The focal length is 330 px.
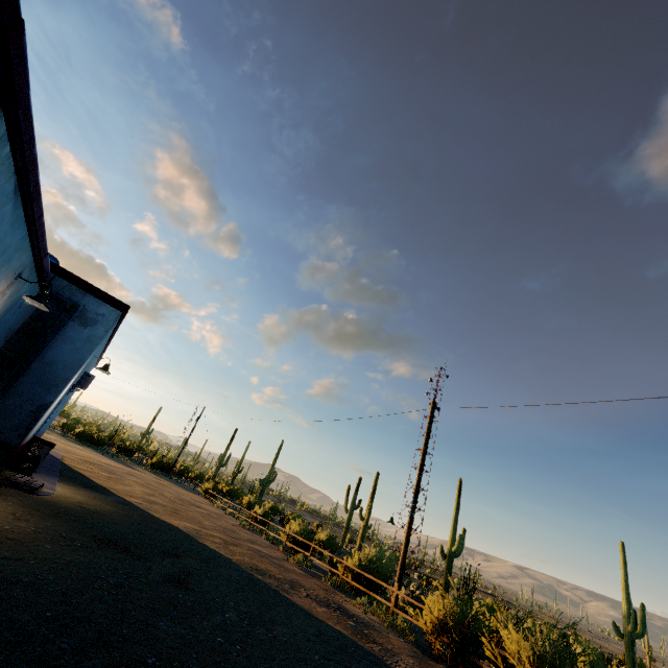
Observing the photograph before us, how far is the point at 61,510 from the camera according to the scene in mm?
7215

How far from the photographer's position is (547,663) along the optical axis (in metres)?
6.44

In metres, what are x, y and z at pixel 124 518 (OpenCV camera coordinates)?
(-5.57, 4.90, 8.89)

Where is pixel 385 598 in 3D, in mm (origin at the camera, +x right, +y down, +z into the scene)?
(2398, 12279, 15500)

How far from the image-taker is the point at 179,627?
4199mm

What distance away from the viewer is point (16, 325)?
805 centimetres

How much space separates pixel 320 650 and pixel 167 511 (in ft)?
33.5

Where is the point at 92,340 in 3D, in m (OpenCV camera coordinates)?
(-6.70, 0.19, 9.26)

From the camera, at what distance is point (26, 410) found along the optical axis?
817 centimetres

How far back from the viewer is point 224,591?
622cm

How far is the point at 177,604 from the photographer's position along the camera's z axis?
4.85 metres

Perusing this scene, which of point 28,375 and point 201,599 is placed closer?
point 201,599

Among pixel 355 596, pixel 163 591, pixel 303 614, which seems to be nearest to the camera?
pixel 163 591

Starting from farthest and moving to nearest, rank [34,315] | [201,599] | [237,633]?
[34,315] > [201,599] > [237,633]

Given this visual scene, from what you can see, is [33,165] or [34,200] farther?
[34,200]

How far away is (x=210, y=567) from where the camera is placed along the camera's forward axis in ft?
24.8

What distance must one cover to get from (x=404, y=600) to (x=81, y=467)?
16264mm

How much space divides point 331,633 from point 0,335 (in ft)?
31.1

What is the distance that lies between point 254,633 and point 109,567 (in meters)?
2.43

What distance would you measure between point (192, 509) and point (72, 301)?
12.9 m

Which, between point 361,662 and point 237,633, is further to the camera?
point 361,662

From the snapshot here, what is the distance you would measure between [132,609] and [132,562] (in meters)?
1.95

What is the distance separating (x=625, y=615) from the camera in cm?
2428
